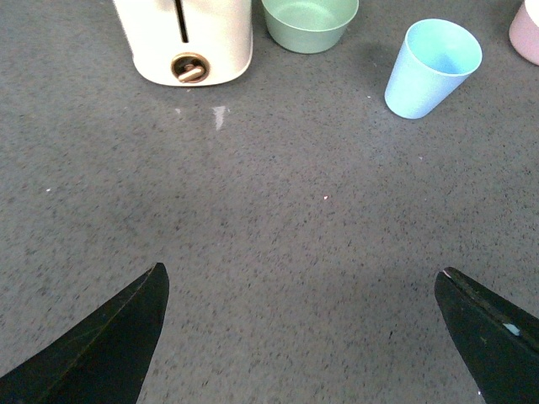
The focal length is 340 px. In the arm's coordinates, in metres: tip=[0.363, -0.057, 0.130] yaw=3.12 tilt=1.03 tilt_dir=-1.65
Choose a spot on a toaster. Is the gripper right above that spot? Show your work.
Toaster: pixel (186, 42)
Spot straight below the gripper: (252, 350)
Error right in the image: about -0.078 m
Error up in the image: about 0.258 m
Image right, in the arm's axes = (cos(yaw), sin(yaw)) = (cos(3.12), sin(3.12)) = (-1.000, 0.022)
Image up, in the arm's axes = (-sin(yaw), cos(yaw)) = (-0.022, -1.000)
Move = error right * image right + error up * image up = -0.078 * (-1.000, 0.022) + 0.258 * (-0.022, -1.000) = (0.072, -0.260) m
Goal = tip + move = (0.363, -0.057) + (0.072, -0.260) = (0.435, -0.317) m
Distance to move = sqrt(0.072^2 + (-0.260)^2) = 0.270 m
Lined up (within 0.02 m)? 0.270 >= 0.02, so no
